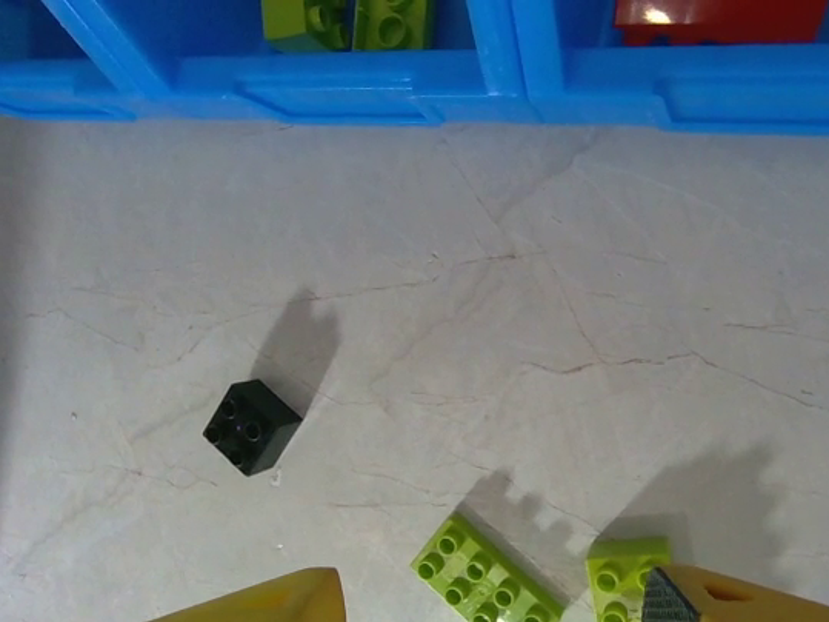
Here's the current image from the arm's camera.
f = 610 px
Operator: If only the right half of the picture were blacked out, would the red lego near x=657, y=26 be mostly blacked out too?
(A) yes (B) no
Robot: A
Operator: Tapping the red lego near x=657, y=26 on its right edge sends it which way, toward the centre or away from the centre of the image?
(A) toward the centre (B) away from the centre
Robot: A
